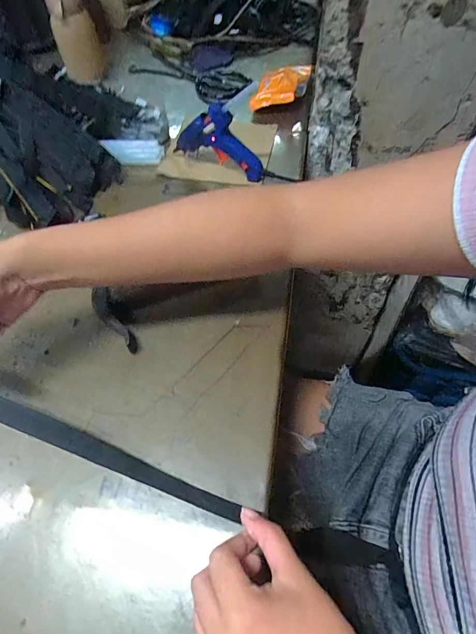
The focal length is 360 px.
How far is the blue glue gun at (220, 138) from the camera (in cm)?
49.0
